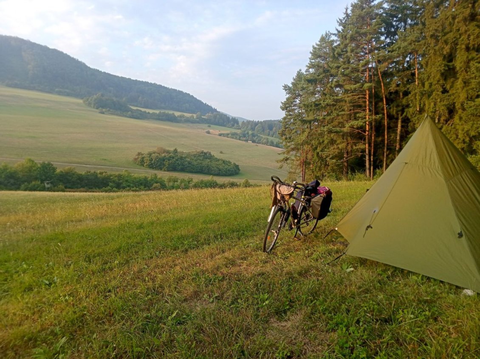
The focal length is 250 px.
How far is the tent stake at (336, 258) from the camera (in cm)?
378.9
